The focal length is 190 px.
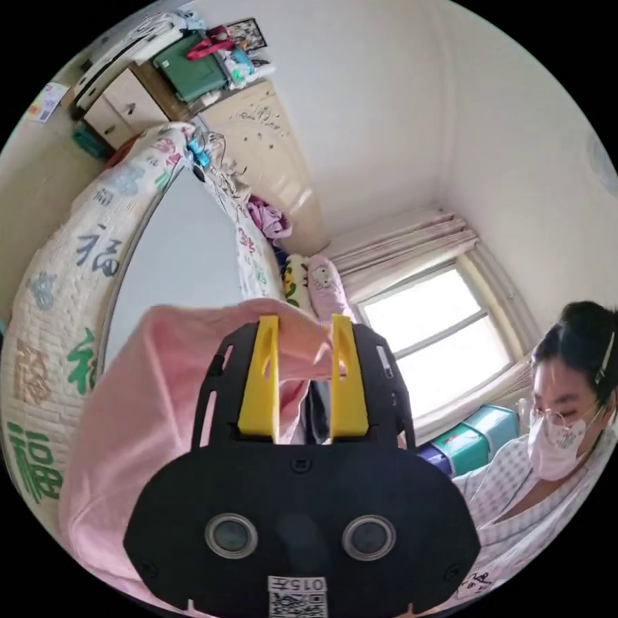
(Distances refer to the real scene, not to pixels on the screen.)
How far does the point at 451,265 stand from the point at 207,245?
2.48 metres

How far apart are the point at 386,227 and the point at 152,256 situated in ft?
7.55

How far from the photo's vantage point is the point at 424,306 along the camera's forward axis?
6.192 ft

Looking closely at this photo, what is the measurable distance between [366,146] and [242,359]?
1992mm

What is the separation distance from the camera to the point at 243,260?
884mm

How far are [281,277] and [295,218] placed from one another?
67.4 centimetres

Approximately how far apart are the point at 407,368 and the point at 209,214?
199.8 centimetres

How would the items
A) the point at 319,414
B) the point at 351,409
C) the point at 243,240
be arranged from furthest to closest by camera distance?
the point at 243,240, the point at 319,414, the point at 351,409

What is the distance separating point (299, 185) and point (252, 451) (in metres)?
1.80

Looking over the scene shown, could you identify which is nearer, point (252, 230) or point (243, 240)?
point (243, 240)

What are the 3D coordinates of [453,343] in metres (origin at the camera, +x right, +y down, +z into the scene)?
(1.497, 0.346, 1.659)

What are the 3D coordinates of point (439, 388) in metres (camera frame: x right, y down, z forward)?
(1.285, 0.772, 1.546)

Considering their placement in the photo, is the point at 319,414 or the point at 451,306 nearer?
the point at 319,414

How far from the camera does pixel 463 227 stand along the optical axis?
1720mm

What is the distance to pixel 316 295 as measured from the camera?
1391 mm

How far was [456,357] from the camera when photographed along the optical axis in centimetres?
160.0

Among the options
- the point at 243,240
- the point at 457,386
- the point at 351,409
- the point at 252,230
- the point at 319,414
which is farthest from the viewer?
the point at 457,386

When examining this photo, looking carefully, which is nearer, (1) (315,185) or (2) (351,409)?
(2) (351,409)

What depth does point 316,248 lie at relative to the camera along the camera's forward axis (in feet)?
7.07

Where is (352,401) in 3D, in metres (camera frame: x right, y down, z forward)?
(0.017, 0.036, 0.069)

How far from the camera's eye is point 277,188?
4.591 ft

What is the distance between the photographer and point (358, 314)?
187.3 cm

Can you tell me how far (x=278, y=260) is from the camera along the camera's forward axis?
154.7 cm
